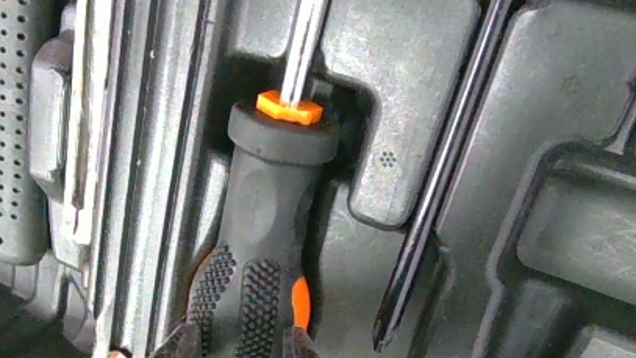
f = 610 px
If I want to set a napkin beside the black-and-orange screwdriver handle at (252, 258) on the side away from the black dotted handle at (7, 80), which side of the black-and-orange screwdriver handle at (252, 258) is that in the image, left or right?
Right
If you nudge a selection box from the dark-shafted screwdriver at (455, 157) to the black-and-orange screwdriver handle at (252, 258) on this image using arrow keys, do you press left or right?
Left
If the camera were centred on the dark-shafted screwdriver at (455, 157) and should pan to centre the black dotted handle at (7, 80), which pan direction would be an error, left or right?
Right
